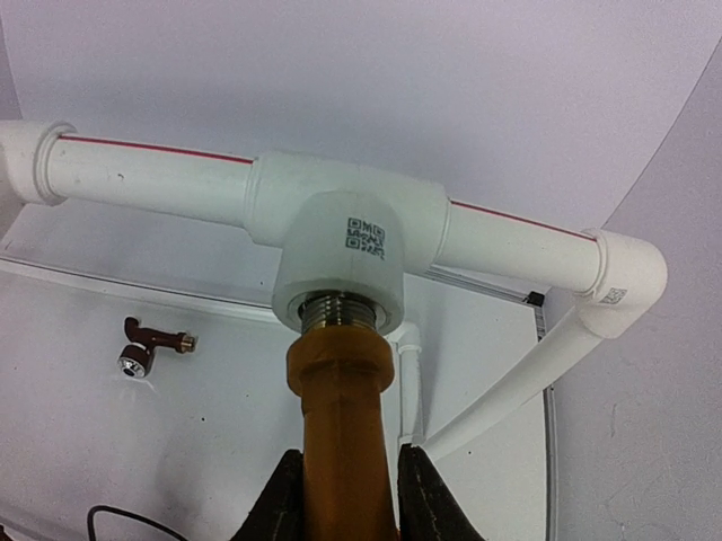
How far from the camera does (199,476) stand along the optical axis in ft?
1.254

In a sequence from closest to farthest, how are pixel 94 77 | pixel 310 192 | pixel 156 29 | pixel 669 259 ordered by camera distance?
1. pixel 310 192
2. pixel 669 259
3. pixel 156 29
4. pixel 94 77

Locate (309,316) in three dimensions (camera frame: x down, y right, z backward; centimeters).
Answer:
(1.2, -1.2, -10.6)

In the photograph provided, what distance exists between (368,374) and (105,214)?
69.6 centimetres

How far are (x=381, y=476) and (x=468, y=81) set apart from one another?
0.494 metres

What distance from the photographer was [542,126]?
46.8 centimetres

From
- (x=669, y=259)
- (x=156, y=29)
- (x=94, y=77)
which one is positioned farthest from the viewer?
(x=94, y=77)

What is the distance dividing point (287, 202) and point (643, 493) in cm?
48.2

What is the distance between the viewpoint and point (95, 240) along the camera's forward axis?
56.3 centimetres

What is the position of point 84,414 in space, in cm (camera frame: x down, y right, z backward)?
(18.0, -34.0, -38.7)

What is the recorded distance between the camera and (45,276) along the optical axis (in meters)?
0.492

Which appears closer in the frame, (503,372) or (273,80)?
(273,80)

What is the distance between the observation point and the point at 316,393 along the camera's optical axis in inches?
3.53

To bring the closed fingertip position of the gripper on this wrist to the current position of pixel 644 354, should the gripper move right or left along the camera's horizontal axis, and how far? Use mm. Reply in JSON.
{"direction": "right", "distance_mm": 368}

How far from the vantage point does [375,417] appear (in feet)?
0.285

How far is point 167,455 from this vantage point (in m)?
0.388

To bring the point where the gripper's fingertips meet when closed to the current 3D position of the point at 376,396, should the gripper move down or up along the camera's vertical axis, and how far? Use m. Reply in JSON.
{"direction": "up", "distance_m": 0.021}

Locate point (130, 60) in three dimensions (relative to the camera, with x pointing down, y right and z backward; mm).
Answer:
(-340, -358, -491)

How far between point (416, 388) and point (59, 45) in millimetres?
823

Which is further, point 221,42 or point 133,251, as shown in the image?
point 133,251

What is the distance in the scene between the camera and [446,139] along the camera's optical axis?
0.519 m

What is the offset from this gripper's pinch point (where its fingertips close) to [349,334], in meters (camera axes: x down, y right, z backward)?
(-0.036, -0.003, -0.002)

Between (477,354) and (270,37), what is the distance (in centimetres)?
55.4

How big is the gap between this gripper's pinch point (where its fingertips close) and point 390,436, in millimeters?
411

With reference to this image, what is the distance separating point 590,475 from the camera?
404mm

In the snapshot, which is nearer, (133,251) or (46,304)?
(46,304)

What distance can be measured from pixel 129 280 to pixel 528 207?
0.635 m
